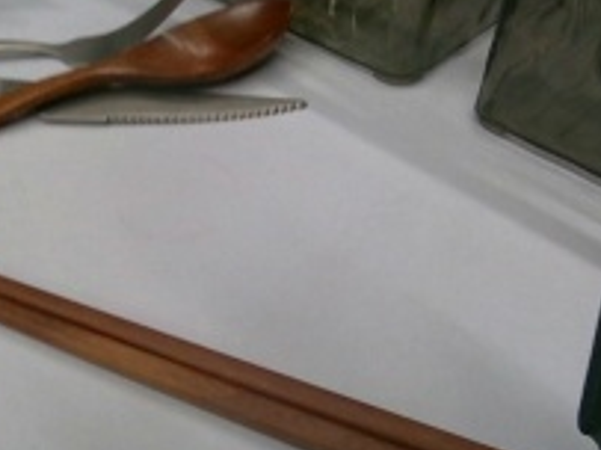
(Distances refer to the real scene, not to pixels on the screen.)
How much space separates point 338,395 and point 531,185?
98 mm

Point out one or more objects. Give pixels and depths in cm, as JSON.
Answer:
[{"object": "knife", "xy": [173, 108], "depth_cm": 23.2}]

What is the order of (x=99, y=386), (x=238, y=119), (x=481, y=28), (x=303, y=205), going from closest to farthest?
(x=99, y=386), (x=303, y=205), (x=238, y=119), (x=481, y=28)

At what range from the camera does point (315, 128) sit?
22.7 centimetres

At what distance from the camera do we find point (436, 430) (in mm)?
145

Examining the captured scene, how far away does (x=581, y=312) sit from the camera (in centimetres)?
17.5

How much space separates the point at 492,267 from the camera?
7.27 inches

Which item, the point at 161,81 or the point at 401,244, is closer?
the point at 401,244

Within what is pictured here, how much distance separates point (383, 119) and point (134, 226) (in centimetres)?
9.4

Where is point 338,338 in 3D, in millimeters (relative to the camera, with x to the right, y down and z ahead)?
(9, 29, 167)

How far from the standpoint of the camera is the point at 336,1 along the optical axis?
241 millimetres

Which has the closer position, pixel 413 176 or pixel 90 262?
pixel 90 262

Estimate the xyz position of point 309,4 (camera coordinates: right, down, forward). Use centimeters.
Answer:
(0.2, -8.4, 25.0)

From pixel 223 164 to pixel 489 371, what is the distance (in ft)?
0.342

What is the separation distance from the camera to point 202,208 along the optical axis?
7.86 inches

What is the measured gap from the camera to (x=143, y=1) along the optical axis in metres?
0.292

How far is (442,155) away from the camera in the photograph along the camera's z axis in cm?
21.7

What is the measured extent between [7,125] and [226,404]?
0.146 metres
